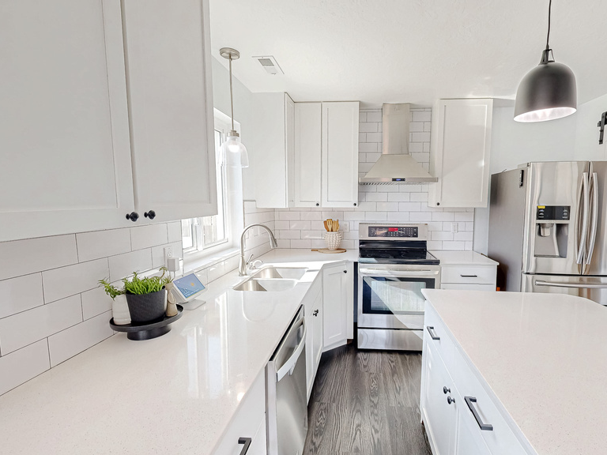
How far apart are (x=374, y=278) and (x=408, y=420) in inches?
43.0

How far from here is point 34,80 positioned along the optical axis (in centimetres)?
65

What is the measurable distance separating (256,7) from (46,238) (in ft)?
4.36

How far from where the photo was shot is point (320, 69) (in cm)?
207

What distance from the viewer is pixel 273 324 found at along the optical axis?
49.2 inches

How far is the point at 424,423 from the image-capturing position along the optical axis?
5.20 feet

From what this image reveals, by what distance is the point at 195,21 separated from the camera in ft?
3.87

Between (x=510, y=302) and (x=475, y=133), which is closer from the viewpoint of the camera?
(x=510, y=302)

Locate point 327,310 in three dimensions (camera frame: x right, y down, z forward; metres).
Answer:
(0.23, 0.72, 2.46)

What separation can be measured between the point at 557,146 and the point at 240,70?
10.2 feet

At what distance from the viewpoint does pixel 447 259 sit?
254cm

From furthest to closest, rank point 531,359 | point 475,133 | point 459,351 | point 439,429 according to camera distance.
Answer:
point 475,133, point 439,429, point 459,351, point 531,359

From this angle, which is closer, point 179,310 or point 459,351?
point 459,351

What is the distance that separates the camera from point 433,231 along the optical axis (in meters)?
2.95

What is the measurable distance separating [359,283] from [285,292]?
1.11 m

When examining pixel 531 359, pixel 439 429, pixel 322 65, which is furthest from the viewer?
pixel 322 65

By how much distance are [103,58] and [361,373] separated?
94.9 inches

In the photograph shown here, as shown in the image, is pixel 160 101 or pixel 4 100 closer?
pixel 4 100

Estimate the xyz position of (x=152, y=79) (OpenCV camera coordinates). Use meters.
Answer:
(-0.45, -0.46, 0.96)

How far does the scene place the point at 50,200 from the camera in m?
0.68

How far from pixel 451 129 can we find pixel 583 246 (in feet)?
4.79

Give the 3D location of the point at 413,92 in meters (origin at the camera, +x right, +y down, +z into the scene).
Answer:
(0.99, -1.20, 2.42)

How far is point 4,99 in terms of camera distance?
61 centimetres
